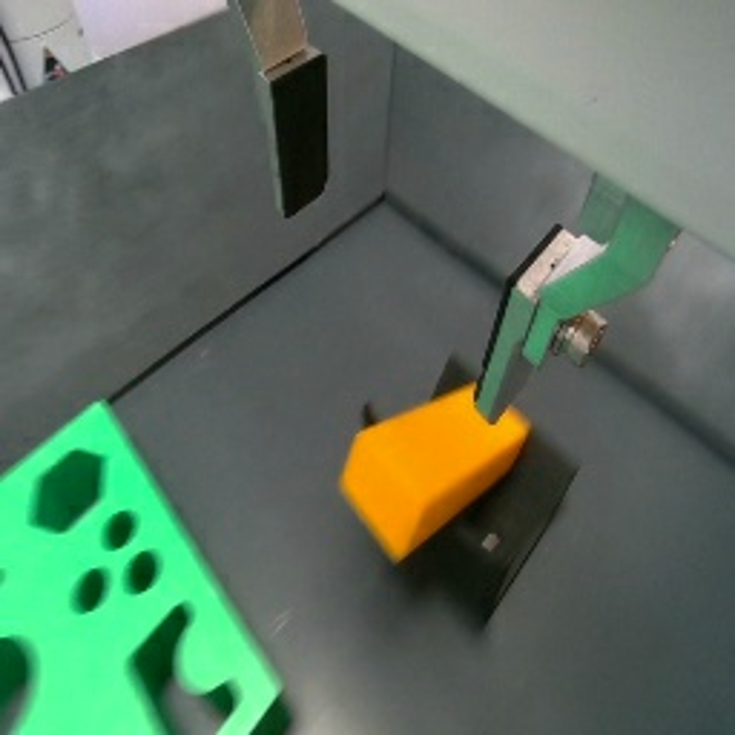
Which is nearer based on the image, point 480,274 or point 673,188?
point 673,188

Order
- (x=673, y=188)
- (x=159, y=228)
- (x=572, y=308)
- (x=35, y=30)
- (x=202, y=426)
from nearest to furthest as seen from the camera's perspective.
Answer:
(x=673, y=188) < (x=572, y=308) < (x=202, y=426) < (x=159, y=228) < (x=35, y=30)

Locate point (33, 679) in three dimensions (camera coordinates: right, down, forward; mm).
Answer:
(-216, 154, 296)

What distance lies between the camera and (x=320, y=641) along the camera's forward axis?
307 millimetres

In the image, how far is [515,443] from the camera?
32.2cm

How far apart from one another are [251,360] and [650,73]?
15.49 inches

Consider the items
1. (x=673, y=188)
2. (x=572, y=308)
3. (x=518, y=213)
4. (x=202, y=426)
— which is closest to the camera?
(x=673, y=188)

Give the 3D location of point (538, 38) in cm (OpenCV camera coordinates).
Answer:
(3.7, -5.1, 9.1)

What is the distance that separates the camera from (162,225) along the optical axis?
1.424 feet

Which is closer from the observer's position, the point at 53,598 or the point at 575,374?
the point at 53,598

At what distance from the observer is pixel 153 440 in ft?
1.297

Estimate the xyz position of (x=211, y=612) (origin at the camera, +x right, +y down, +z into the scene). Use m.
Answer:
(-0.089, 0.110, 0.270)

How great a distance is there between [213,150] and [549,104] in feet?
1.402

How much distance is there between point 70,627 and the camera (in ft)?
0.881

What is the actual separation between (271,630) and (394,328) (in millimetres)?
240

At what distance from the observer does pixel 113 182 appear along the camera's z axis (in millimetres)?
414

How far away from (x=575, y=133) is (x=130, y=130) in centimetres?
43.9

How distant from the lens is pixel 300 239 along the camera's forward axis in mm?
502

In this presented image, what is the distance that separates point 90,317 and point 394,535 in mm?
328

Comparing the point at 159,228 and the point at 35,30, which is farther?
the point at 35,30

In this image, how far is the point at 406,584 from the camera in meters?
0.325

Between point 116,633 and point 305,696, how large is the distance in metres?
0.120

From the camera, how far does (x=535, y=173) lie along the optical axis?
0.457 metres
